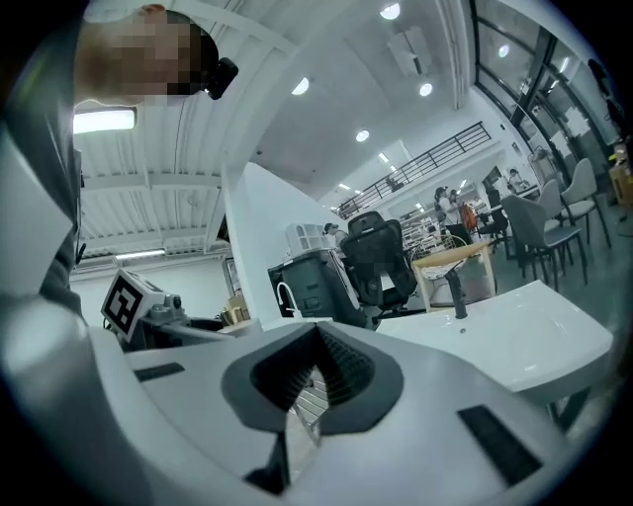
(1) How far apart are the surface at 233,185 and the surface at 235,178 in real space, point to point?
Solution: 0.12 metres
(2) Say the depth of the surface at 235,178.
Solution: 1.62 metres
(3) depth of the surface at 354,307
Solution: 1.56 metres
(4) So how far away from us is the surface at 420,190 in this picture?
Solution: 4.70 metres
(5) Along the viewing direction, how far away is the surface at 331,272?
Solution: 1.50 metres
